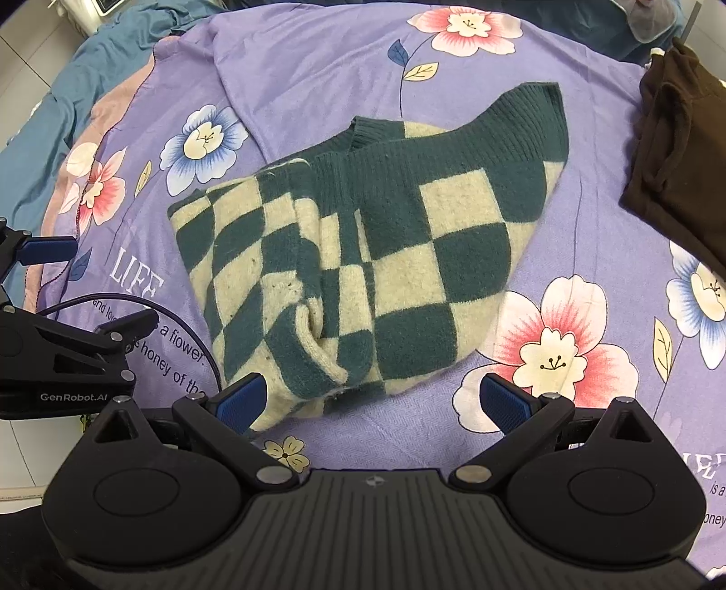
Does the purple flowered sheet @ (597, 371) sit beyond the 9 centimeters mark from the camera?
=> Yes.
Given the point at (148, 49) and the point at (340, 199), return the one farther from the camera.
=> The point at (148, 49).
is the point at (226, 317) closer than 31 centimeters to the camera
=> Yes.
Now find how far the purple flowered sheet @ (597, 371) is from the point at (499, 109).
=> 23.3 centimeters.
camera to the point at (580, 185) distance pls
=> 27.3 centimeters.
Depth reading at the point at (499, 109)?
=> 24.2 centimeters.
What's the depth of the point at (463, 345) in this frame?
=> 21.9 centimeters.
How far is the point at (237, 489) from me, looking through this camera?
=> 5.0 centimeters.
